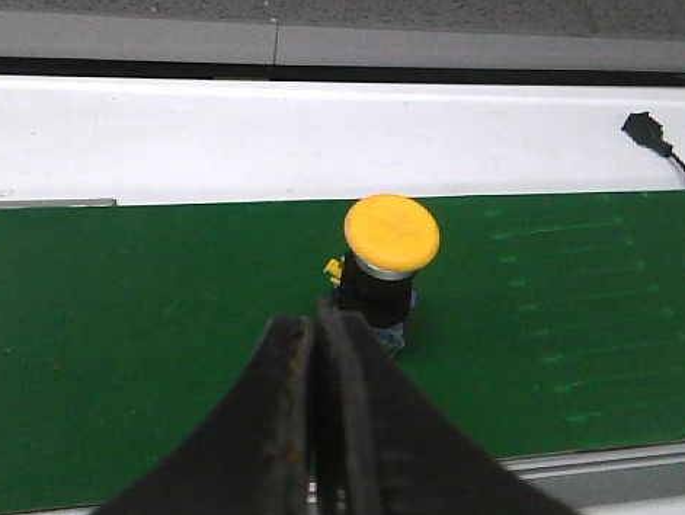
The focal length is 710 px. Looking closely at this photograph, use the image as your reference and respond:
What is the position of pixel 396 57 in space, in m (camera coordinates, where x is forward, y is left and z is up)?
(0.560, -0.043, 0.159)

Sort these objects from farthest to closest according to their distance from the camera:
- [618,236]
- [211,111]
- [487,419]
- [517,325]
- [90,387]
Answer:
[211,111]
[618,236]
[517,325]
[487,419]
[90,387]

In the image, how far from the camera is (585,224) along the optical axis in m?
0.405

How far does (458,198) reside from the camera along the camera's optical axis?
402mm

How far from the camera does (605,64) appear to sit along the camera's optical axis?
1.972 ft

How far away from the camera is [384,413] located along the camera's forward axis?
0.086 m

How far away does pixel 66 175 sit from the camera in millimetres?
456

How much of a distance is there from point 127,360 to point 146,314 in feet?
0.079

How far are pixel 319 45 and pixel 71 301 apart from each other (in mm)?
300

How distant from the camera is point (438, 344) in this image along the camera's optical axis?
1.124 feet

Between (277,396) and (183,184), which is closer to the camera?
(277,396)

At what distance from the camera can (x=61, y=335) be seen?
313 mm

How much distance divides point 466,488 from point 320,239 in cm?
30.1

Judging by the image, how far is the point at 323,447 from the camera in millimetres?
110

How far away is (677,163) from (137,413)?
44.8 cm

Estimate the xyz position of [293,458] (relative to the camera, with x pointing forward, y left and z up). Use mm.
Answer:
(77, 5, -21)

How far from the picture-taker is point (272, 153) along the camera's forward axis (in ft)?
1.636

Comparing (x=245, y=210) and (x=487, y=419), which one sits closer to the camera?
(x=487, y=419)

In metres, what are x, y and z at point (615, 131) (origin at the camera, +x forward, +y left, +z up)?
(0.573, -0.217, 0.100)

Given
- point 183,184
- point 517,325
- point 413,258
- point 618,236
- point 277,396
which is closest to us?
point 277,396

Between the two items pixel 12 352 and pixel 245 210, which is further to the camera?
pixel 245 210

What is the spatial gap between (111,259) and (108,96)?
211 millimetres

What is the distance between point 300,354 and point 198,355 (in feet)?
0.732
